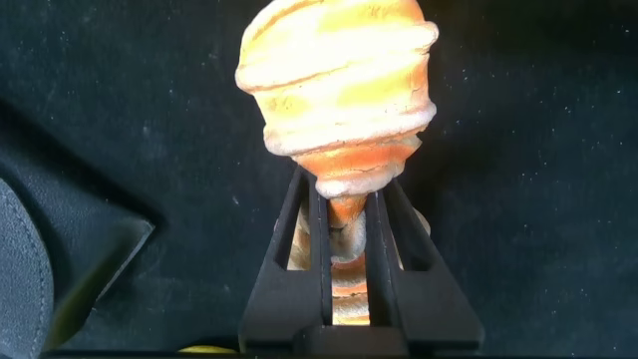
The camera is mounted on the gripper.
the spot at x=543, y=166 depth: 6 in
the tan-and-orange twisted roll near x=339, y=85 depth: 3 in
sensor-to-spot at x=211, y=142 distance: 5 in
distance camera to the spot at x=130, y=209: 5 in
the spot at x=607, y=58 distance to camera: 5 in
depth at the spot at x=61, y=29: 4 in
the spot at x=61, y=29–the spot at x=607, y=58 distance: 8 in
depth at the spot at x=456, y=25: 5 in
